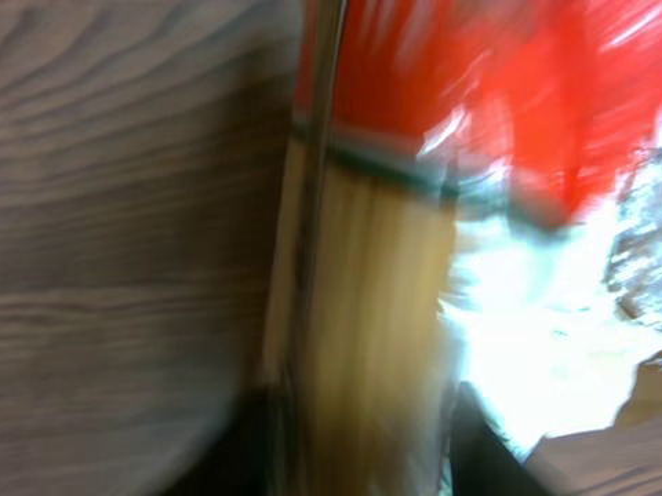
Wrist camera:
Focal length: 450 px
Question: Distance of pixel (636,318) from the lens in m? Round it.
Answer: 0.22 meters

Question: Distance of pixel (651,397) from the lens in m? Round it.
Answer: 0.25 meters

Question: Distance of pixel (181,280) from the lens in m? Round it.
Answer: 0.22 meters

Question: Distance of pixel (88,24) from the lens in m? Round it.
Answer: 0.19 meters

